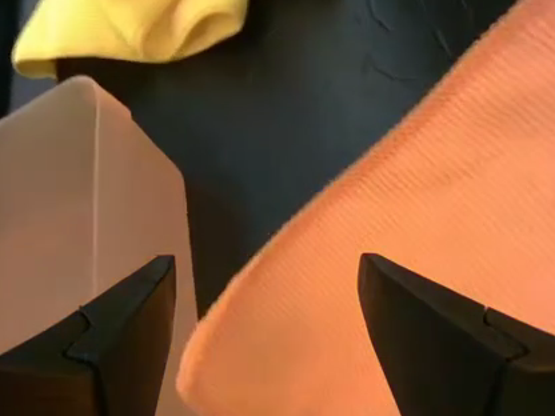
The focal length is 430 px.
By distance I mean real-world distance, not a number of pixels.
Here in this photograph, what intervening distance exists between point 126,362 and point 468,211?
0.121m

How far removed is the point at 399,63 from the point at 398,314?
129 millimetres

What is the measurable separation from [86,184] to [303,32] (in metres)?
0.139

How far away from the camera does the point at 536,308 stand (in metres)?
0.138

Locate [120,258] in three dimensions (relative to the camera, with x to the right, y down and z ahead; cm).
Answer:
(-5.4, 1.7, 14.2)

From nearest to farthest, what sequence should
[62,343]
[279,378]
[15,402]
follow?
[15,402]
[62,343]
[279,378]

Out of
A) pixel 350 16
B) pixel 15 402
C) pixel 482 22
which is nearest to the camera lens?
pixel 15 402

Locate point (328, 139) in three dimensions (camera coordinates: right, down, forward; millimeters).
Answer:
(21, -29, 188)

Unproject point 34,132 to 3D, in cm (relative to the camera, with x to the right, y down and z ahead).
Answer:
(-11.1, -3.5, 18.6)

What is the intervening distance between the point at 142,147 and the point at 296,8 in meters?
0.109

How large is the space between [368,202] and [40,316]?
0.597ft

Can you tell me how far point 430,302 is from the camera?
0.081 m

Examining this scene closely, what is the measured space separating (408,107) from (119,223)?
4.75 inches

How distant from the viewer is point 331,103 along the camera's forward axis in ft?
0.634

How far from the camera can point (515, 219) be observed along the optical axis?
145 mm

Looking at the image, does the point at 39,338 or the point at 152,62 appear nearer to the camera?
the point at 39,338

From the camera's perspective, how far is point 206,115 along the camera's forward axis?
0.222 meters

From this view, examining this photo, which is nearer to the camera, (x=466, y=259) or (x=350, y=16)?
(x=466, y=259)

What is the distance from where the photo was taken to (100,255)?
13.3 centimetres

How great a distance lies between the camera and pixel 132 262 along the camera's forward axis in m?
0.148

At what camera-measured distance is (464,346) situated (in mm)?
70

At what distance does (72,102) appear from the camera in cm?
17.2

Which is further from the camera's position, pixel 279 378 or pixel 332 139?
pixel 332 139
